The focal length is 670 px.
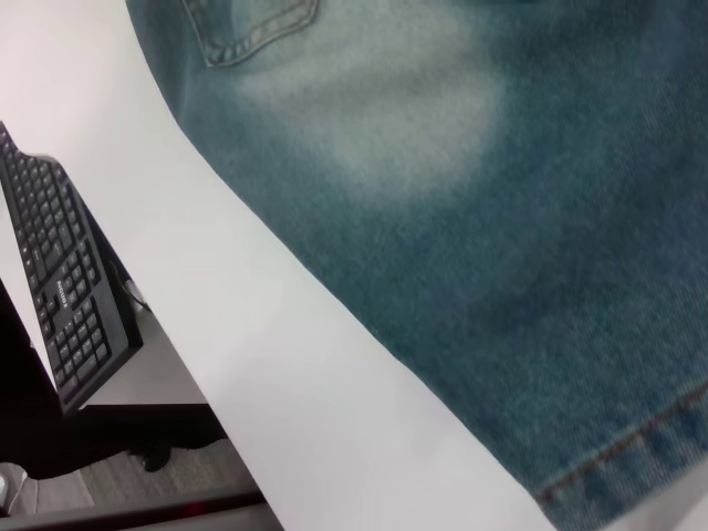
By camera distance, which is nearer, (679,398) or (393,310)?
(679,398)

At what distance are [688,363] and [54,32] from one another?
0.426m

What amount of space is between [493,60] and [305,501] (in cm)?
18.4

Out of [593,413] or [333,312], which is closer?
[593,413]

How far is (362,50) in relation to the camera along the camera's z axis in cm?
27.7

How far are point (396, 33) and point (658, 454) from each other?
7.01 inches

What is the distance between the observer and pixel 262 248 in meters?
0.303

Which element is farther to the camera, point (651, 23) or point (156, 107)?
point (156, 107)

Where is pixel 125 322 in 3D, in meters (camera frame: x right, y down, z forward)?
(-0.224, 0.052, 0.642)

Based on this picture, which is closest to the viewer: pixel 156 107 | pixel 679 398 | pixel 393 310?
pixel 679 398

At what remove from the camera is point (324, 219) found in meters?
0.279

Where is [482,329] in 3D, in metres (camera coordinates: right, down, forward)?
(0.042, 0.021, 0.232)

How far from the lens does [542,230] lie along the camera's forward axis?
0.223 meters

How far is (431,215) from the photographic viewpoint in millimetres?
250

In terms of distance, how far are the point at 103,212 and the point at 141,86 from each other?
0.243 feet

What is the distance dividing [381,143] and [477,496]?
0.137 meters

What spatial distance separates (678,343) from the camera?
0.196 m

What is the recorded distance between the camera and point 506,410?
221 millimetres

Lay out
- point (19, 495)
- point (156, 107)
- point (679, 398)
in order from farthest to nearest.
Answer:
point (19, 495) > point (156, 107) > point (679, 398)

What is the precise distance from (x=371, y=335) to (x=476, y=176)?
73 millimetres

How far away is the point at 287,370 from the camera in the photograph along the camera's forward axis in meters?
0.285

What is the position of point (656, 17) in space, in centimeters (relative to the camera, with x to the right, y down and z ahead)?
(9.3, -7.9, 21.2)

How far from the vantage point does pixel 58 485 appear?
1.585 metres
